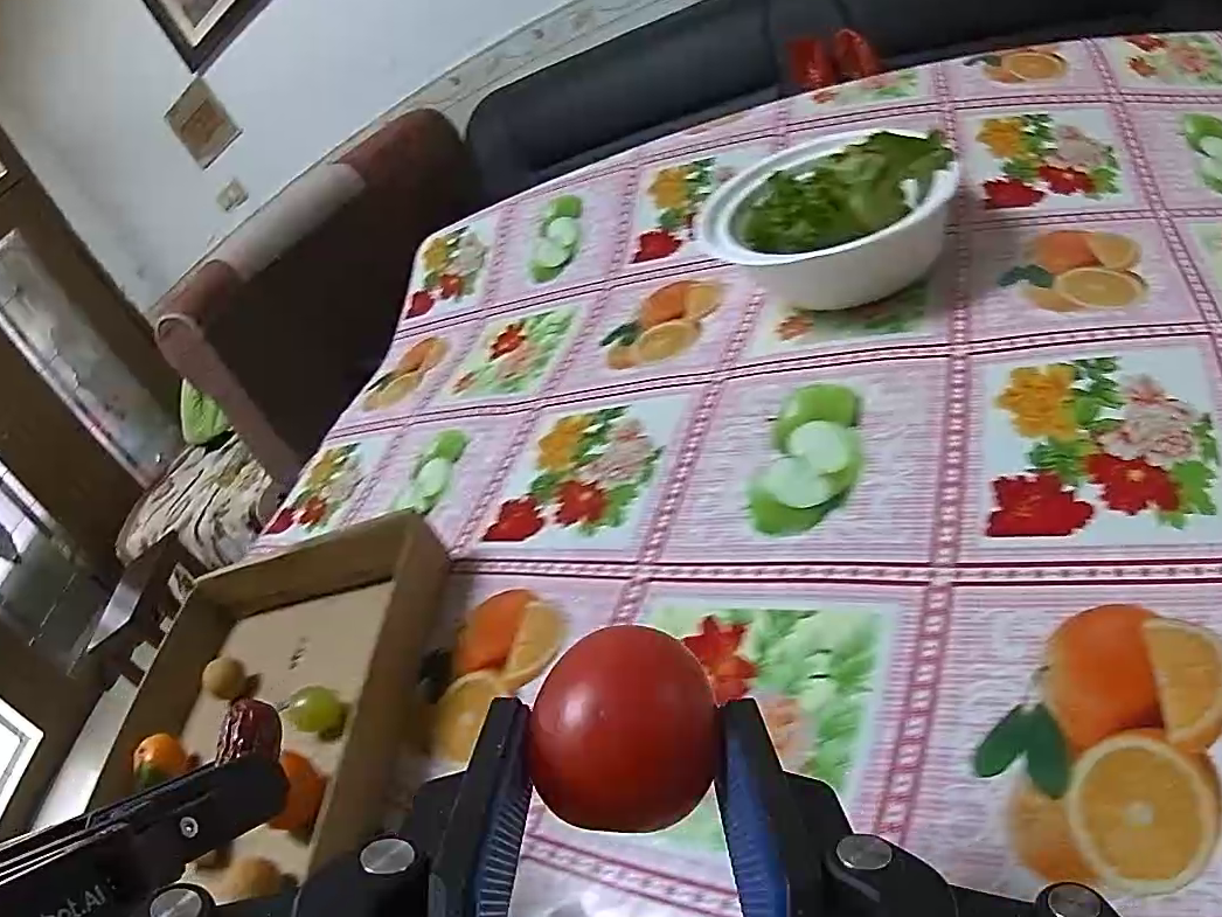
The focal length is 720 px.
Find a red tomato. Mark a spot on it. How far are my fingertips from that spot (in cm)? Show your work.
Where the fingertips would meet: pixel (624, 733), depth ≈ 12.9 cm
Red tomato: pixel (622, 740), depth ≈ 10.5 cm
Forward = object depth − fingertip depth = 10.5 − 12.9 = -2.4 cm
Right of the fingertips ≈ -0.1 cm
Down from the fingertips ≈ -0.6 cm
Straight-line distance = √(forward² + right² + down²) = √((-2.4)² + (-0.1)² + (-0.6)²) = 2.5 cm
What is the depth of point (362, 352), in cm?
152.6
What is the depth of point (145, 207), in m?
2.366
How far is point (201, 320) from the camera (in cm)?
120.0
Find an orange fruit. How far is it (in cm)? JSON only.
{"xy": [1140, 803], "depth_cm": 14.5}
